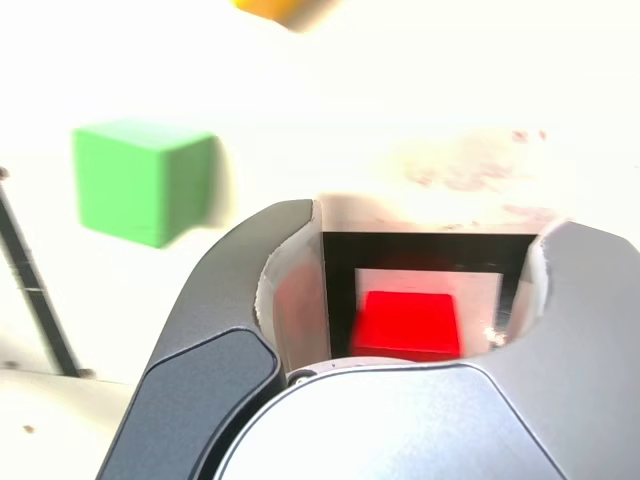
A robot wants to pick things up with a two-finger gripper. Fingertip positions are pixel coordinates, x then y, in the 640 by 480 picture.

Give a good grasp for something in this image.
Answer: [[103, 95], [223, 237]]

